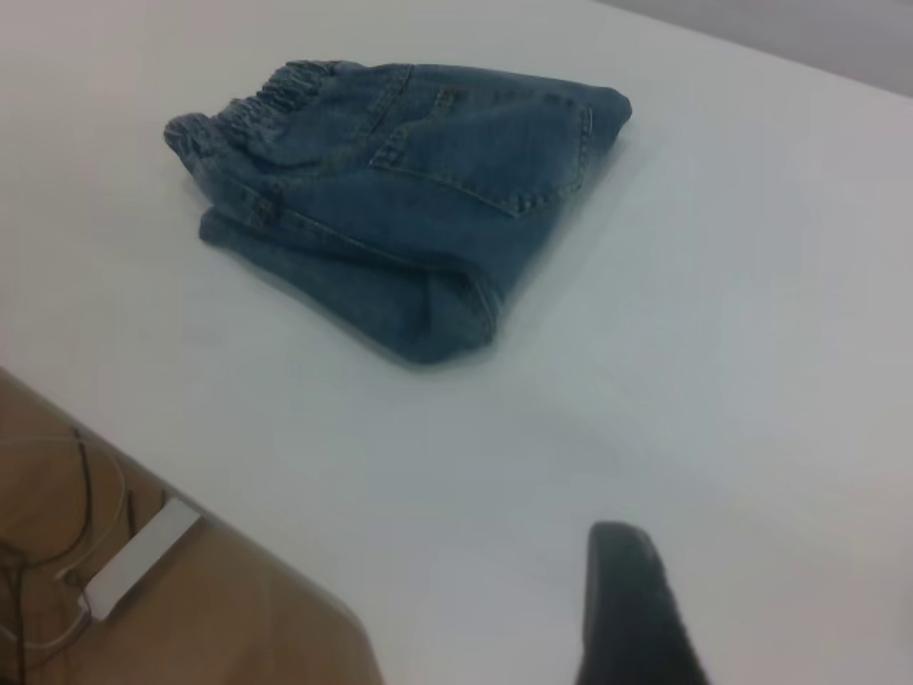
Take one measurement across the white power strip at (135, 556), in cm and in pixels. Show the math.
True size ≈ 6.2 cm
Edge pixels: (124, 545), (150, 570)
Apparent size = √((150 − 124)² + (570 − 545)²) = 36 px
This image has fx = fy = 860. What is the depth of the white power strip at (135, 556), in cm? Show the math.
Depth = focal length × true size ÷ apparent size = 860 × 6.2 ÷ 36 = 148.1 cm
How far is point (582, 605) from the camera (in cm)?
43.5
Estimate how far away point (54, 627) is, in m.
1.38
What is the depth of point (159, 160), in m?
0.66
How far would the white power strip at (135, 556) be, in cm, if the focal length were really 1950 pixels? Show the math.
Depth = focal length × true size ÷ apparent size = 1950 × 6.2 ÷ 36 = 335.8 cm
